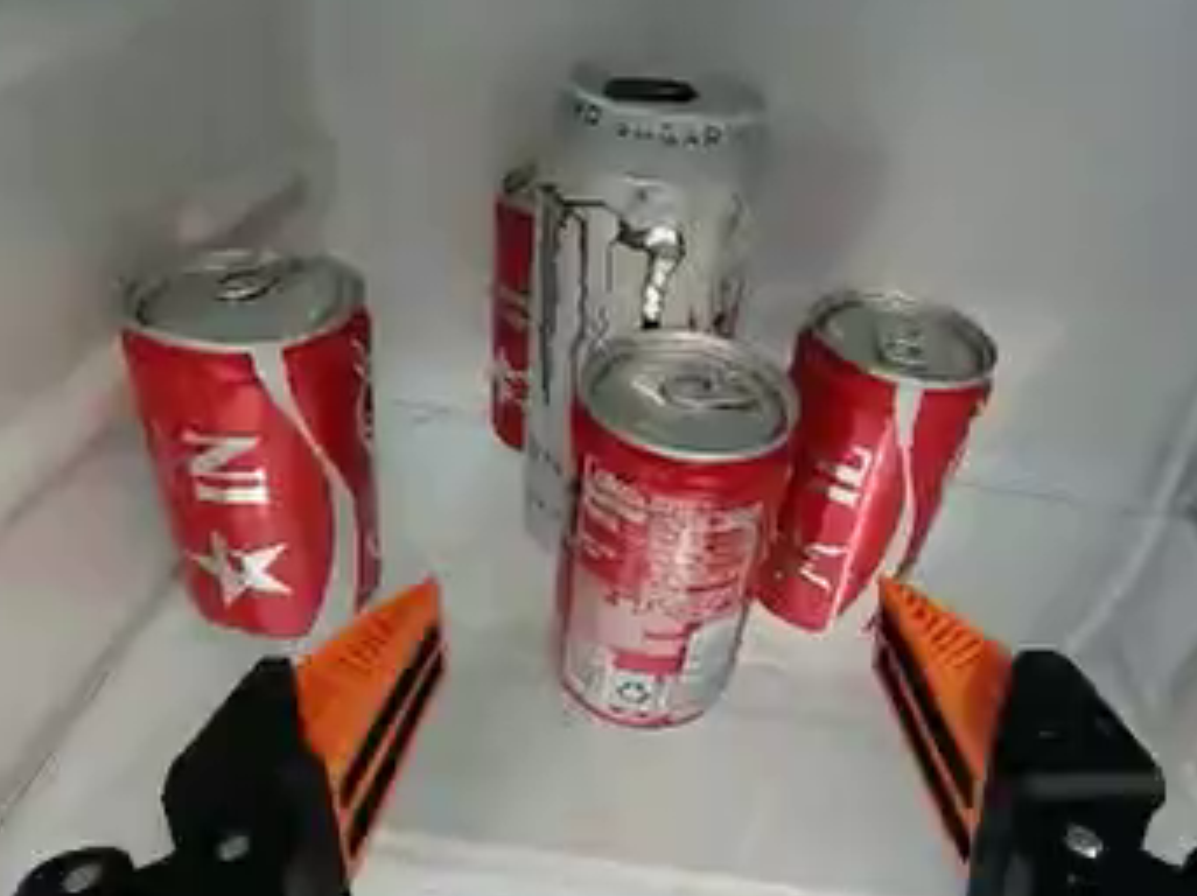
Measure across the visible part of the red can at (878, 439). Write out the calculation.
True size: about 10.4 cm
Opposite edges: (843, 617), (906, 298)
Apparent size = sqrt((906 - 843)^2 + (617 - 298)^2) = 325 px
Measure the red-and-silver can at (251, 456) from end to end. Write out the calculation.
True size: about 10.6 cm
Opposite edges: (243, 253), (258, 631)
Apparent size = sqrt((258 - 243)^2 + (631 - 253)^2) = 378 px
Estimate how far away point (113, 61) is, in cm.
20.1
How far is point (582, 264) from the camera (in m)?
0.225
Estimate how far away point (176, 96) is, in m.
0.228
